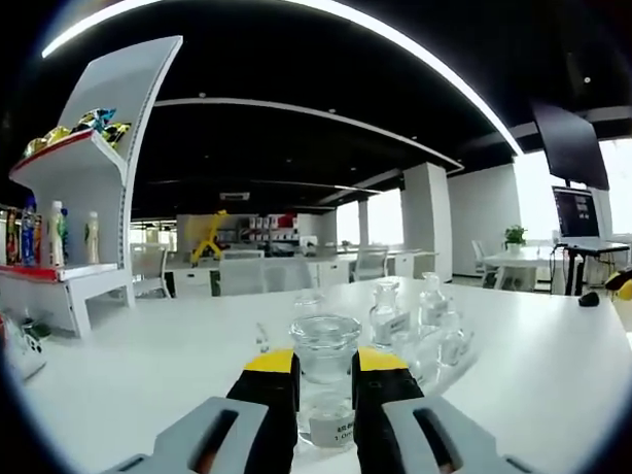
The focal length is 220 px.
* **range to pixel x=217, y=354:** 0.4 m
* **farther item, pixel x=372, y=250 vs pixel x=147, y=333:** Pixel x=372, y=250
* **pixel x=280, y=207 distance from lens:** 5.8 m
